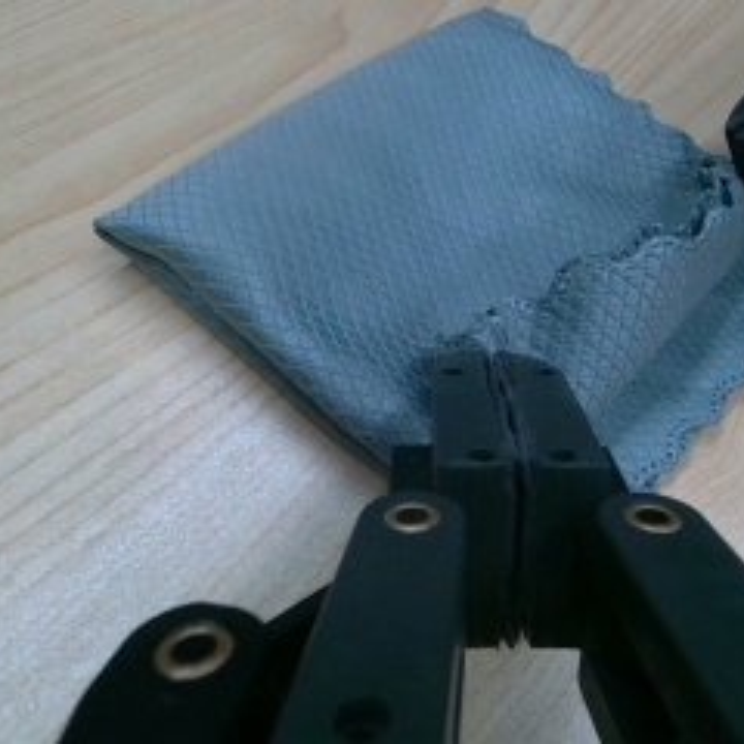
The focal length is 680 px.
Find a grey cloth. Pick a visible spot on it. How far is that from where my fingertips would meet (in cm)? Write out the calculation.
Where the fingertips would meet: at (482, 417), depth ≈ 11.4 cm
Grey cloth: at (466, 203), depth ≈ 13.8 cm
Ahead = object depth - fingertip depth = 13.8 - 11.4 = 2.4 cm
Right of the fingertips ≈ -0.1 cm
Down from the fingertips ≈ -4.2 cm
Straight-line distance = √(ahead² + right² + down²) = √(2.4² + (-0.1)² + (-4.2)²) = 4.8 cm
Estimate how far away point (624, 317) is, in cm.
10.8
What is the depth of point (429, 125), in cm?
15.1
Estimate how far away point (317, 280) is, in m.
0.11
